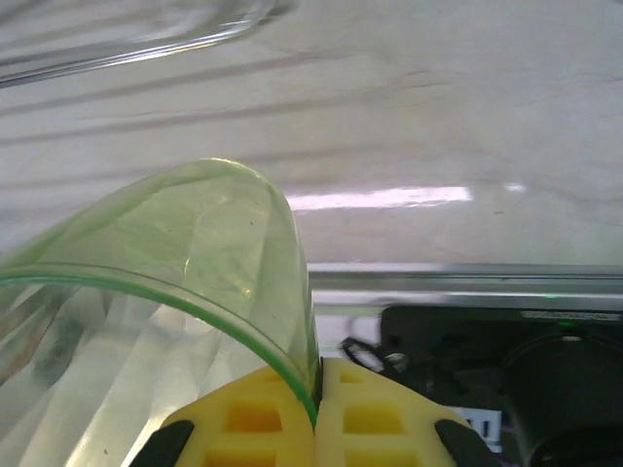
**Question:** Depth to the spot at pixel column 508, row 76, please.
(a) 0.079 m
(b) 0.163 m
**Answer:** b

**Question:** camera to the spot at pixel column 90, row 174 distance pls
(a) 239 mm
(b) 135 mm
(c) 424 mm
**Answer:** a

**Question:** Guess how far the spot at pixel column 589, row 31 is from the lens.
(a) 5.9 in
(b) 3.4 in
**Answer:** a

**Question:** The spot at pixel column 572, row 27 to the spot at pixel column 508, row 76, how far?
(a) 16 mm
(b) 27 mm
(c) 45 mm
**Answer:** b

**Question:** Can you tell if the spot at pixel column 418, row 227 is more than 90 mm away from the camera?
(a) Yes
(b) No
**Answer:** a

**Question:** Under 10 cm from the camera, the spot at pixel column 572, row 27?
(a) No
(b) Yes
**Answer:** a

